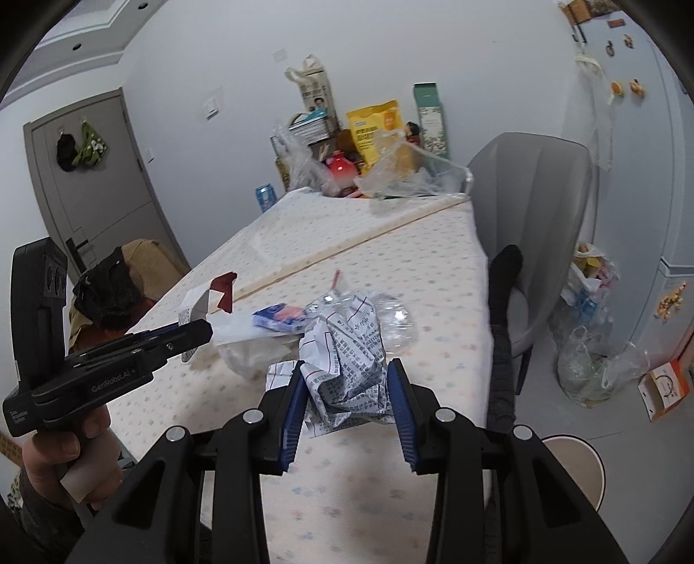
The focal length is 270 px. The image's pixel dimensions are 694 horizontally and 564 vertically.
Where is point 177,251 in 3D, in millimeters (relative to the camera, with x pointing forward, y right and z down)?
(1753, -1321, -356)

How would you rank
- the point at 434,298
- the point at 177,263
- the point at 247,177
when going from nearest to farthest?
1. the point at 434,298
2. the point at 177,263
3. the point at 247,177

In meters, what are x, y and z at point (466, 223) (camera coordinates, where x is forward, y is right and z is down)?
(0.475, 0.237, -0.147)

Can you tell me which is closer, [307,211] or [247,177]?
[307,211]

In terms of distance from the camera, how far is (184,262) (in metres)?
1.814

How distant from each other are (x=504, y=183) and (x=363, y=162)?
493 mm

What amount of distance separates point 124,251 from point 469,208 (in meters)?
1.067

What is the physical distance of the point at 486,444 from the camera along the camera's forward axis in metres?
0.064

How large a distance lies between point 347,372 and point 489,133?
1.101m

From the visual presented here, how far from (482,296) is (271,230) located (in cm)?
54.8

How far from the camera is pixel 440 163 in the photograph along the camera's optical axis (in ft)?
1.772

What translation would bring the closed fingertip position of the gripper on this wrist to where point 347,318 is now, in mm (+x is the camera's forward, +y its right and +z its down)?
(22, -1, -25)

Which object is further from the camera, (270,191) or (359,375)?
(270,191)

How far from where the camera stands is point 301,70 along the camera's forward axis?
2.609 ft

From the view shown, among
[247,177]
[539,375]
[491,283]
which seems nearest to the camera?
[491,283]

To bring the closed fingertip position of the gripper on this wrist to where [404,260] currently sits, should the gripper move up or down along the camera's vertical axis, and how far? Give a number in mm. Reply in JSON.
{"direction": "up", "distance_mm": 93}

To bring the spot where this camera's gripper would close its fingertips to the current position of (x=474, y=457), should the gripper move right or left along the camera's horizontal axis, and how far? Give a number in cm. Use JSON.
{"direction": "right", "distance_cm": 3.2}

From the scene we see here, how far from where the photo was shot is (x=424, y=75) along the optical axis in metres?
0.726

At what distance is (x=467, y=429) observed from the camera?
6.6 cm

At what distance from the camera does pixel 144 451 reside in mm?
214

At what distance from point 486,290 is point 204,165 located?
5.182 ft

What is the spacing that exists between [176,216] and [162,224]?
0.182 metres

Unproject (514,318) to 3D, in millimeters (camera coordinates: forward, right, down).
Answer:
(609, 445, 55)

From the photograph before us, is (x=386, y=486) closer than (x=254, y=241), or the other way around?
(x=386, y=486)

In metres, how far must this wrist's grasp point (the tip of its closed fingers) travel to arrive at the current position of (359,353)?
0.012

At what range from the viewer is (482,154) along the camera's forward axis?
0.692 metres

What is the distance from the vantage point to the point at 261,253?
585mm
